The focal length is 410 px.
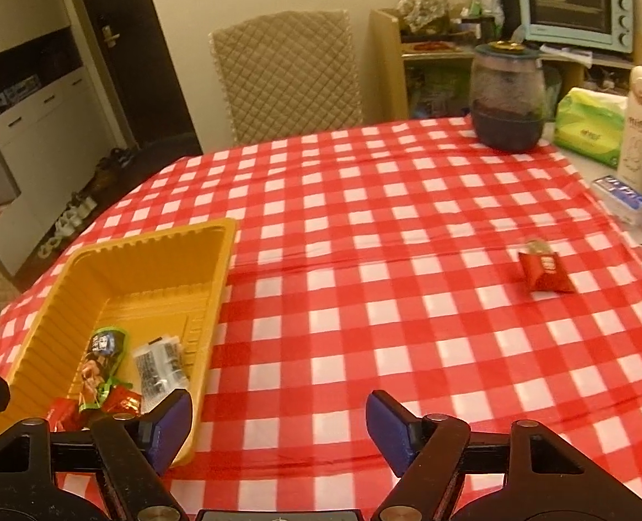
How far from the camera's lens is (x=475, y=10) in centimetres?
116.0

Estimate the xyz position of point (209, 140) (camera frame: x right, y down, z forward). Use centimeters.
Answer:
(-43.4, -48.4, 155.8)

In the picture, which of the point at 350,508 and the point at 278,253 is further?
the point at 278,253

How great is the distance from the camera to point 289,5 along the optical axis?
1240mm

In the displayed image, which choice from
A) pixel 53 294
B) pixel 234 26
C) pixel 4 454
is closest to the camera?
pixel 4 454

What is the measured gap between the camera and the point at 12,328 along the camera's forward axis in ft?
1.48

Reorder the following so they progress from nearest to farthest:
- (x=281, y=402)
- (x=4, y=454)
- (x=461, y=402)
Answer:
(x=4, y=454) < (x=461, y=402) < (x=281, y=402)

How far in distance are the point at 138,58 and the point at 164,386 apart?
322.5cm

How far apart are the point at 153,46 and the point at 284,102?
7.107ft

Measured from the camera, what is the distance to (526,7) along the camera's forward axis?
96.2 centimetres

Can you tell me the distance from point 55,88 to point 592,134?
2941 mm

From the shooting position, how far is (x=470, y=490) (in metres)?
0.22

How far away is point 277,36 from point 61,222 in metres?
1.85

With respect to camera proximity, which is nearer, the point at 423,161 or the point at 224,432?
the point at 224,432

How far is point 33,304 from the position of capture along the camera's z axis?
47.2 cm

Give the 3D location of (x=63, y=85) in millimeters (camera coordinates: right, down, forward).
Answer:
(-1752, -1286, 2300)

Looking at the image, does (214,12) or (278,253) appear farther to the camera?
(214,12)

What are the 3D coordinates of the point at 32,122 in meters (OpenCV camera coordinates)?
(-1.747, -0.911, 1.996)

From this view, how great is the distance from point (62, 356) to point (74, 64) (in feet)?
10.22

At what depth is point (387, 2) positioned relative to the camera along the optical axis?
1225mm

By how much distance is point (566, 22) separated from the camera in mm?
977

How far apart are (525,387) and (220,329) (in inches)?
11.33

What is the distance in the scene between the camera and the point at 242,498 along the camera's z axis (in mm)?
257
